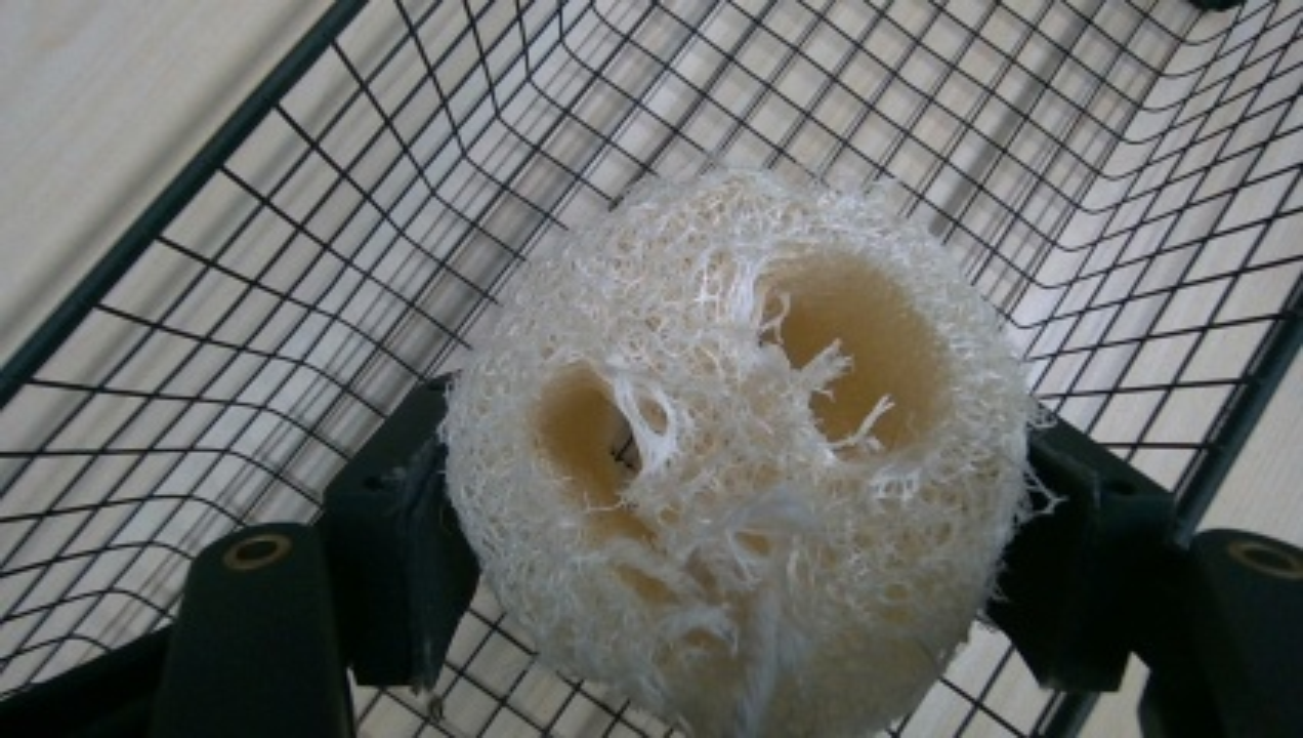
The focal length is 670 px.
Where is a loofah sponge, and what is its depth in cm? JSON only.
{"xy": [739, 410], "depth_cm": 6.6}
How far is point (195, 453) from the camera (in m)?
0.16
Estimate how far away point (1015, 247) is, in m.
0.19
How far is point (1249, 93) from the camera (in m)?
0.20
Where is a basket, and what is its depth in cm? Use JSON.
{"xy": [1080, 127], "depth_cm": 19.3}
